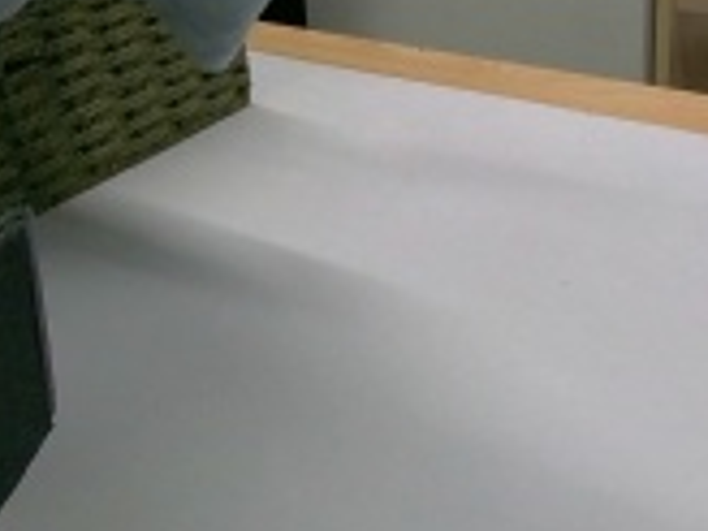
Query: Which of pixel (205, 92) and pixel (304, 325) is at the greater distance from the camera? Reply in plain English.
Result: Looks like pixel (205, 92).
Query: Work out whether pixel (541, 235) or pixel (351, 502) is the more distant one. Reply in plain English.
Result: That's pixel (541, 235).
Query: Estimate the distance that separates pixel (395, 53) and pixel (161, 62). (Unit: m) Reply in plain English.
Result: ~0.22 m
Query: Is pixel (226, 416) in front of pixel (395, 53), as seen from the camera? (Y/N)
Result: Y
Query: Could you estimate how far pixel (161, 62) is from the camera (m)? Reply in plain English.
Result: 0.47 m.
